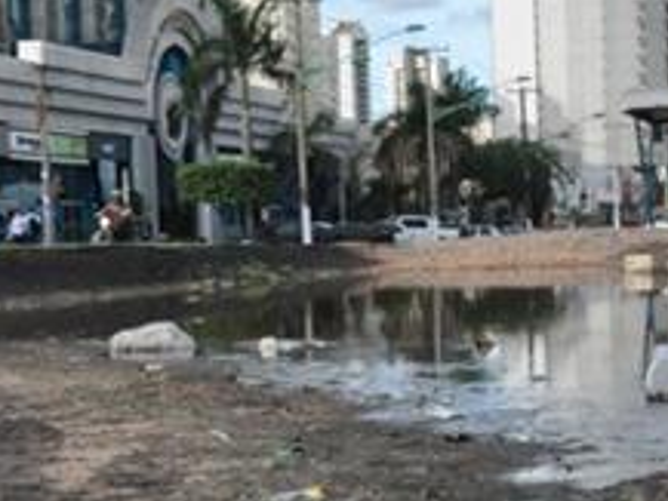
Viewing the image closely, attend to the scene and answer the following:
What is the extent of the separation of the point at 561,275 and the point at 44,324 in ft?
65.7

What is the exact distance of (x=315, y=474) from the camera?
10.5 m

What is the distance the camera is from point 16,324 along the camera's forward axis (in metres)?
28.8

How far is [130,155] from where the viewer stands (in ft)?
220

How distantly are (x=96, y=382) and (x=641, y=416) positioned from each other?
6307mm

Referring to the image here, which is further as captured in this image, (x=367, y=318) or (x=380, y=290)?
(x=380, y=290)

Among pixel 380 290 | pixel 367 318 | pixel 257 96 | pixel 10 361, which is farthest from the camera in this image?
pixel 257 96

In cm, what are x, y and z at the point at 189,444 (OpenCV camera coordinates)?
(-108, 147, 1192)

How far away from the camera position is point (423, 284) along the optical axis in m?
43.0

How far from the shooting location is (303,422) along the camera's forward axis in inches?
524

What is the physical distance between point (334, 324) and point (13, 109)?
33.5 metres

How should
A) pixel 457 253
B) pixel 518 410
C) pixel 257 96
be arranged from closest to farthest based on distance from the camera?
1. pixel 518 410
2. pixel 457 253
3. pixel 257 96

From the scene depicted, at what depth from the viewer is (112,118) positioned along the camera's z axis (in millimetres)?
65193

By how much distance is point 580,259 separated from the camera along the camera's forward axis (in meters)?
50.3

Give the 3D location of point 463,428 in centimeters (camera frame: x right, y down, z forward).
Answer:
(110, 152, 1304)

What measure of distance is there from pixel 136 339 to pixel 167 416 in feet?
24.7

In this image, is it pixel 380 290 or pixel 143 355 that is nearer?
pixel 143 355

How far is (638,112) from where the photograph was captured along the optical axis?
5174 cm

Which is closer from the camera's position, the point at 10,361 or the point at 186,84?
the point at 10,361

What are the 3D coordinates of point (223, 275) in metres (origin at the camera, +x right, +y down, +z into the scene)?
(-3.07, 0.71, 44.36)

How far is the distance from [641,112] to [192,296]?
2031 cm

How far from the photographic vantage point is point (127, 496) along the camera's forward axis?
974cm

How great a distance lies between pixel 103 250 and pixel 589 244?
1824cm
